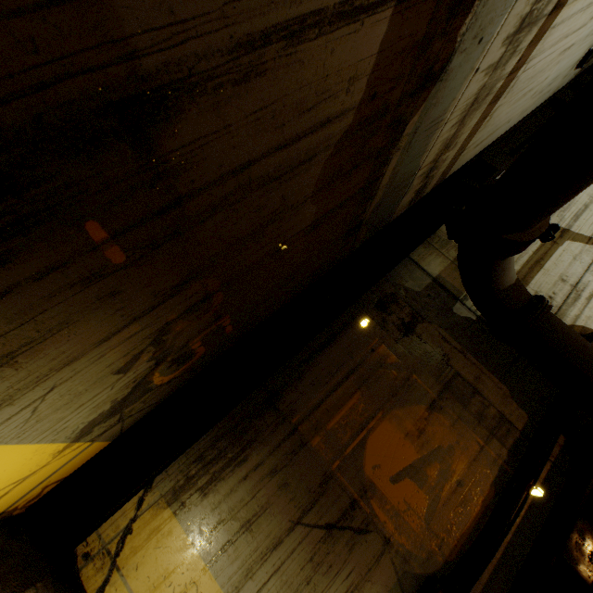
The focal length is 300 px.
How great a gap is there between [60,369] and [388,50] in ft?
7.47

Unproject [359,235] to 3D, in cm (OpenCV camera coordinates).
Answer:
(77, -73, 358)

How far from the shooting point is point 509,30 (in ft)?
7.51

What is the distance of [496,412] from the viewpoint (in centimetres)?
341

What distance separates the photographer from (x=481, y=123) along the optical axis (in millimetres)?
3752

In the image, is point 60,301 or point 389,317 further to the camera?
point 389,317

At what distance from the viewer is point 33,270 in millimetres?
1007

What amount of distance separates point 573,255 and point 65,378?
20.7 feet

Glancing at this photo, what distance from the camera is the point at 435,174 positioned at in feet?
13.1

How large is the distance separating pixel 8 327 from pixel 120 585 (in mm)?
2734

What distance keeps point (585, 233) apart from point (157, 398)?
655 centimetres

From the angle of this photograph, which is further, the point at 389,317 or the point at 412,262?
the point at 412,262

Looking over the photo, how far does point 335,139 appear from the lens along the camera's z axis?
1.71 metres

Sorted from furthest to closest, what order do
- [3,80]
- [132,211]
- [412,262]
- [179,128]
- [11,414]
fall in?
[412,262] → [11,414] → [132,211] → [179,128] → [3,80]

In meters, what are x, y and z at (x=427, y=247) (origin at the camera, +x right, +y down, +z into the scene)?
(1.92, -0.71, 4.33)

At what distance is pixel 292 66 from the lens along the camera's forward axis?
44.9 inches

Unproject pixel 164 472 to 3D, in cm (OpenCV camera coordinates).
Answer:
(-128, 170, 286)

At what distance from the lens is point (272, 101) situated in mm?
1196

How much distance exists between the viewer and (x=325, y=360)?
348 cm

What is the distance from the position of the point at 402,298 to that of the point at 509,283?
118cm

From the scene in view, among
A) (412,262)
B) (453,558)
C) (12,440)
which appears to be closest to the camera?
(12,440)

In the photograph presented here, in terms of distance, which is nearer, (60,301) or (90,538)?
(60,301)

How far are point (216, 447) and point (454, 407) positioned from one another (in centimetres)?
266
